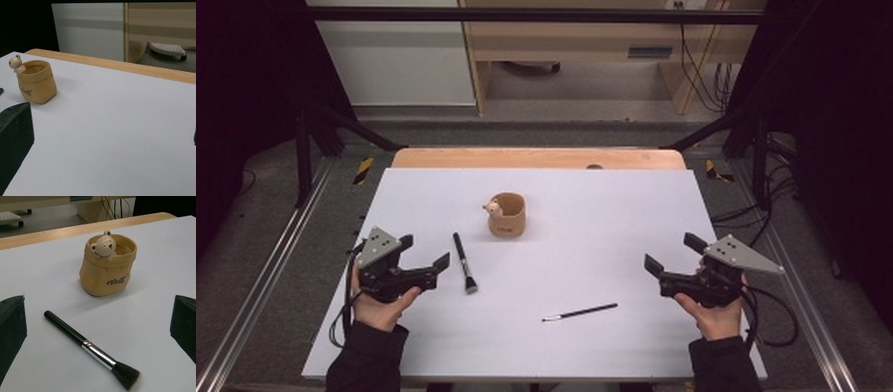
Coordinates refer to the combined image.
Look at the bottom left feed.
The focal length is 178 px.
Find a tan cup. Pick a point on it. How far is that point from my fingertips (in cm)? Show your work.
Where the fingertips would meet: at (95, 305), depth ≈ 11.4 cm
Tan cup: at (107, 267), depth ≈ 25.3 cm
Ahead = object depth - fingertip depth = 25.3 - 11.4 = 13.9 cm
Right of the fingertips ≈ 2.9 cm
Down from the fingertips ≈ -4.5 cm
Total distance = √(ahead² + right² + down²) = √(13.9² + 2.9² + (-4.5)²) = 14.9 cm
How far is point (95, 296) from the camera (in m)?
0.296
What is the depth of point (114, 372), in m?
0.200
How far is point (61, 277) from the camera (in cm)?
32.8
